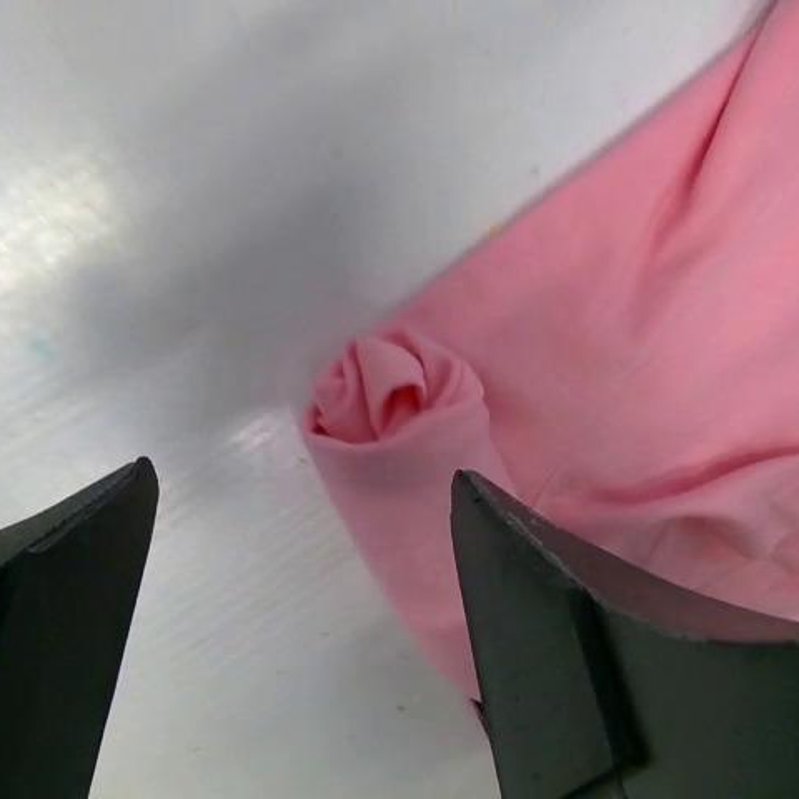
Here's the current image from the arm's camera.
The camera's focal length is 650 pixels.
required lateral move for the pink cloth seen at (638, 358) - Right.
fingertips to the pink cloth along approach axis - 8.0cm.
